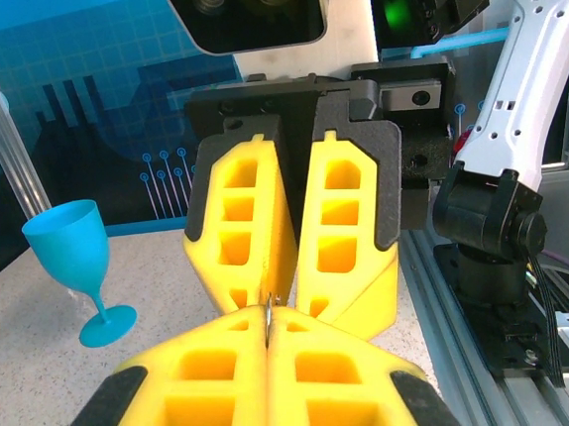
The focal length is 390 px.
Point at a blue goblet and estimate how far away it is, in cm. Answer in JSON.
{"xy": [67, 238], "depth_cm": 41.4}
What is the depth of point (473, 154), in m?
0.355
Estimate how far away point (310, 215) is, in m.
0.104
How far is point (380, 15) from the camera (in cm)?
21.6
